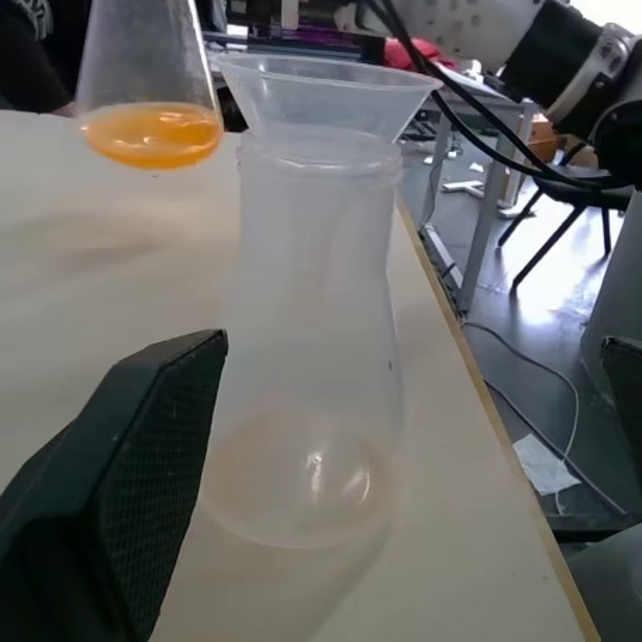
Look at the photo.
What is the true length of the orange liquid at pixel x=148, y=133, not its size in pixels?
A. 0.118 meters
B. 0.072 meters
B
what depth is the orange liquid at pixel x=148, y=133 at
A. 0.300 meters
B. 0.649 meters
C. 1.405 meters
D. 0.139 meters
A
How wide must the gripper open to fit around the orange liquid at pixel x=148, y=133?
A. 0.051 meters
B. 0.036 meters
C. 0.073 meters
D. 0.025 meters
B
